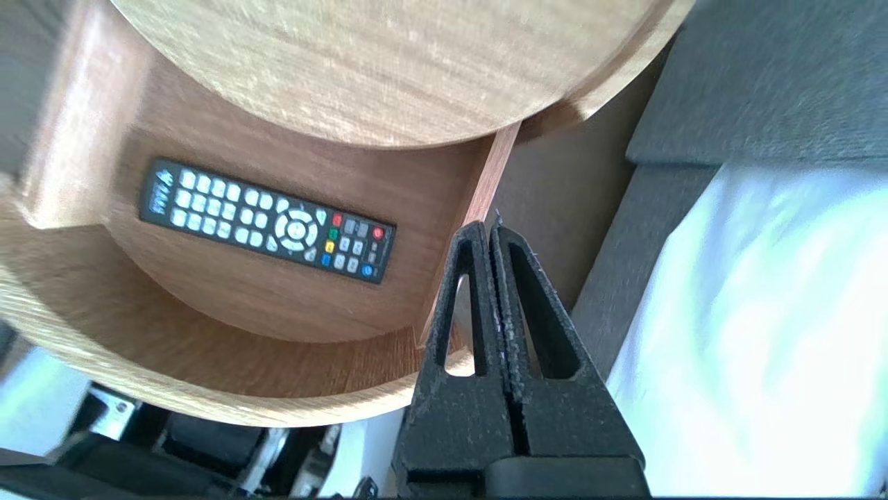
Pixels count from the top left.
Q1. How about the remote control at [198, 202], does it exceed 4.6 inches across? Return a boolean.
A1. false

